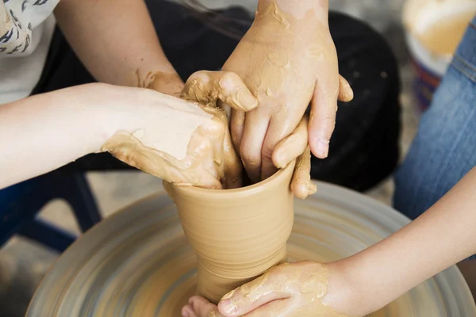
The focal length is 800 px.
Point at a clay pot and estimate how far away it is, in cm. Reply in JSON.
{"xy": [236, 230], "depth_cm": 74.4}
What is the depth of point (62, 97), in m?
0.70
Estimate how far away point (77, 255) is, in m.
0.90
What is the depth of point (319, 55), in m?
0.80
